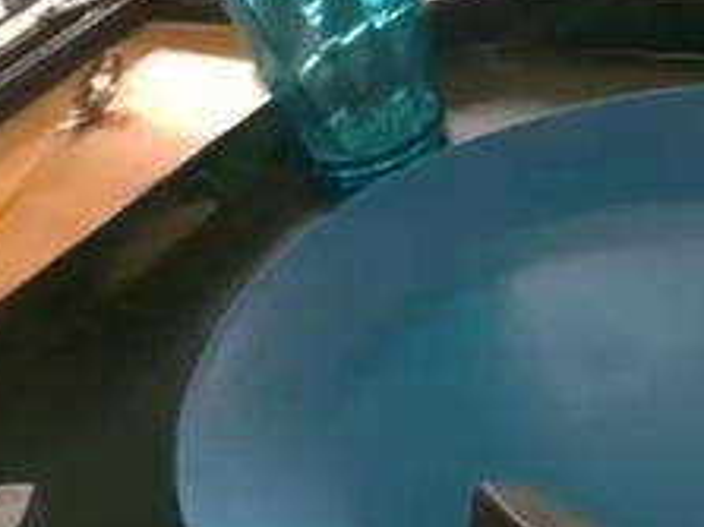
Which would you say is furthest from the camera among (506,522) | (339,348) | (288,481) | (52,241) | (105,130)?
(105,130)

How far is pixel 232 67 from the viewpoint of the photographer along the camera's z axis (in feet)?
1.948

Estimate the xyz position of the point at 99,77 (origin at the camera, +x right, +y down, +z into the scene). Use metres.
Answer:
(-0.161, -0.118, 0.643)

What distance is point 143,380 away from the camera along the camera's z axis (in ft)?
1.215

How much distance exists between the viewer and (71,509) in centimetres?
32.1

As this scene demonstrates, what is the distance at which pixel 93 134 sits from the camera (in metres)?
0.579

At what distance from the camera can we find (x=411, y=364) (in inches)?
12.93

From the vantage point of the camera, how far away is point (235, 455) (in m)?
0.294

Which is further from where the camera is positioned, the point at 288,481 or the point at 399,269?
the point at 399,269

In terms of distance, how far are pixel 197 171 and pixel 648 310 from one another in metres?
0.211

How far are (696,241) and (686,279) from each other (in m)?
0.019

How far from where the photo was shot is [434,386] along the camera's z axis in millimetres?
318

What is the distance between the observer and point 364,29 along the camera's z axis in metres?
0.407

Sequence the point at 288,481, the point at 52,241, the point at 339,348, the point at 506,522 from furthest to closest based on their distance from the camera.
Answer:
the point at 52,241, the point at 339,348, the point at 288,481, the point at 506,522

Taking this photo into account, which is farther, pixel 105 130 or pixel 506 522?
pixel 105 130

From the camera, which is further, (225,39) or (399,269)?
(225,39)

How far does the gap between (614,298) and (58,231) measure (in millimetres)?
278

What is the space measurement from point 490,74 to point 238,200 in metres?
0.128

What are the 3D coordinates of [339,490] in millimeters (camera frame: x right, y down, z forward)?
(-4, 65, 291)

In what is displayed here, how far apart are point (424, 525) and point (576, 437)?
0.156ft

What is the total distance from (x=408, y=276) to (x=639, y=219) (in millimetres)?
75

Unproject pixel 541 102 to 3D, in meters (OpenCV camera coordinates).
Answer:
(0.075, -0.066, 0.453)

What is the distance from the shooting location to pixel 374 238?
14.32 inches
